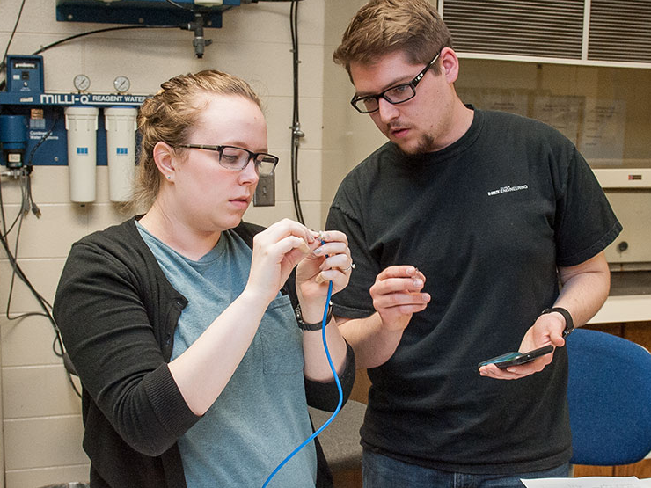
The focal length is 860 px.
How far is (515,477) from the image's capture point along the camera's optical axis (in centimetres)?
154

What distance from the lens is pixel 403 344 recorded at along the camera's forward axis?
1607 millimetres

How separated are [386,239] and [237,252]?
0.35 m

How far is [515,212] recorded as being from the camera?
156cm

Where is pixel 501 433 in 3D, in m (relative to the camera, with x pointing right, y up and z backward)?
(0.32, -0.34, -1.55)

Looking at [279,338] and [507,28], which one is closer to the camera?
[279,338]

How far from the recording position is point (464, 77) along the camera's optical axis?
2857 millimetres

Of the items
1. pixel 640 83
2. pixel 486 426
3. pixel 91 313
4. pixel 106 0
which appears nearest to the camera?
pixel 91 313

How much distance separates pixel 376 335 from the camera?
59.5 inches

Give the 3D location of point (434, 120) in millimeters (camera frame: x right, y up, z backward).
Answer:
(196, 222, -1549)

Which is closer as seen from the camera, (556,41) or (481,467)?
(481,467)

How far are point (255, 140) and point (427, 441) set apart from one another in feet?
2.19

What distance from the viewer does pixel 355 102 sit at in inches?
62.6

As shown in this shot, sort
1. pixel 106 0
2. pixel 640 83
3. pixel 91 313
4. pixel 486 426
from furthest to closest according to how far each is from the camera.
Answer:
pixel 640 83 → pixel 106 0 → pixel 486 426 → pixel 91 313

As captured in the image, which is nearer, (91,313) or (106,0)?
(91,313)

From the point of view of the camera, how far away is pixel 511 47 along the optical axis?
2619mm

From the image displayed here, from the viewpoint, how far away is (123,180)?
2787 mm

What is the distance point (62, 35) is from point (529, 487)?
2099 mm

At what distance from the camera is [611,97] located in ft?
10.2

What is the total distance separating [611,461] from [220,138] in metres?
1.22

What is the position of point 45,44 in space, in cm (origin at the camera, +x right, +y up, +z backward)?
(-90, 64, -276)

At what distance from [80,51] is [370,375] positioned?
1.69m

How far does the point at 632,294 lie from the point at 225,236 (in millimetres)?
1921
